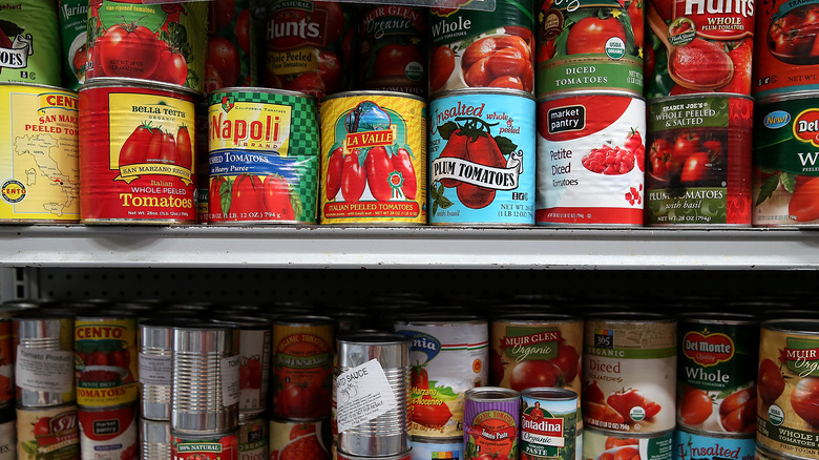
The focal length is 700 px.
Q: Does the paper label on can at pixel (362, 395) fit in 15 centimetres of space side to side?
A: yes
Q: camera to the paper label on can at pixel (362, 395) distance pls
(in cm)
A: 64.4 centimetres.
